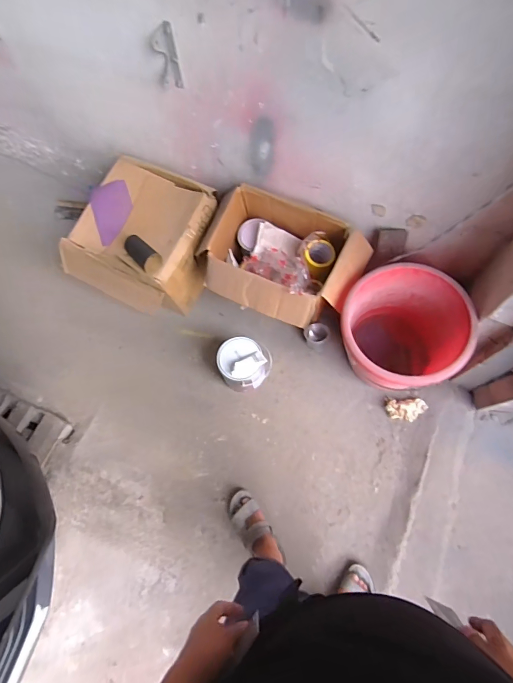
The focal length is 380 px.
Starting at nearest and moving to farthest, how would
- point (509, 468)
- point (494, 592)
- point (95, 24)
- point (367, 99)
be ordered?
1. point (367, 99)
2. point (95, 24)
3. point (494, 592)
4. point (509, 468)

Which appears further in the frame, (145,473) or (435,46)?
(145,473)

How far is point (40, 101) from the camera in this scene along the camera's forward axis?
1428mm

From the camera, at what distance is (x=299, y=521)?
126.6 centimetres

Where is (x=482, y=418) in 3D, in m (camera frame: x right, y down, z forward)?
(0.828, 0.282, 1.395)

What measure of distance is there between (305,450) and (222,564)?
0.45m

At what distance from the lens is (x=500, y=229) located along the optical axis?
41.71 inches

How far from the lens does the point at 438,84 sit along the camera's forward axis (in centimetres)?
81.0

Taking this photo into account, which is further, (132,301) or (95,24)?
(132,301)

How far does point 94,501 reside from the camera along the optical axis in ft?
4.23

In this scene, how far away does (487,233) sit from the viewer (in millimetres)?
1090

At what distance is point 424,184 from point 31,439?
1557 mm

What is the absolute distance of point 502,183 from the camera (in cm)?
95.0

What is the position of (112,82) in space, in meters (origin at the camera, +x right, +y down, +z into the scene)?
(-0.470, -0.846, 1.232)

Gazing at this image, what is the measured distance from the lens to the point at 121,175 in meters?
1.36

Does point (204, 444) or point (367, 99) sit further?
point (204, 444)

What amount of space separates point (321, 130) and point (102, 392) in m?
1.15

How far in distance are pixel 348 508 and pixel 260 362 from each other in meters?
0.57

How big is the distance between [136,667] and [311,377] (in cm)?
104.7

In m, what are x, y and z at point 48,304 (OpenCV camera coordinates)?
(-0.855, -0.153, 1.552)

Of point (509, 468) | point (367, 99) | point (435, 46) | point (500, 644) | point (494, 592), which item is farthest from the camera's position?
point (509, 468)

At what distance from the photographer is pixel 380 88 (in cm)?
84.5

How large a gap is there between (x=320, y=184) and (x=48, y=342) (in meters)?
1.19
